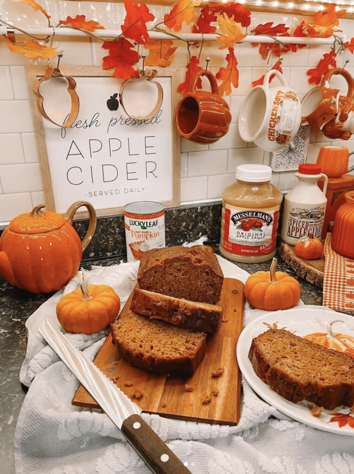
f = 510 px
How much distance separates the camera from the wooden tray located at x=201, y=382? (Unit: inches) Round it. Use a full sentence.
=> In camera coordinates, the wooden tray located at x=201, y=382 has a depth of 27 in.
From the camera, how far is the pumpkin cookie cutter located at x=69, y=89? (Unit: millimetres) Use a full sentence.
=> The distance between the lens and the pumpkin cookie cutter located at x=69, y=89 is 871 mm.
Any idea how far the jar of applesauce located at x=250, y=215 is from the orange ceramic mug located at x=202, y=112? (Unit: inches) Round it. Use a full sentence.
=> Going straight from the jar of applesauce located at x=250, y=215 to the orange ceramic mug located at x=202, y=112 covers 8 in.
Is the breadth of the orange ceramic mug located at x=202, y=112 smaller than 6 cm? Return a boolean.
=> False
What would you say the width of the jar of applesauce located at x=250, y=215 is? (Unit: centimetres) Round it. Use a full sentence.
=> In reality, the jar of applesauce located at x=250, y=215 is 11 cm wide.
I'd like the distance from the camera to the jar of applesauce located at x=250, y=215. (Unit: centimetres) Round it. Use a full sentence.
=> The jar of applesauce located at x=250, y=215 appears at a camera distance of 94 cm.
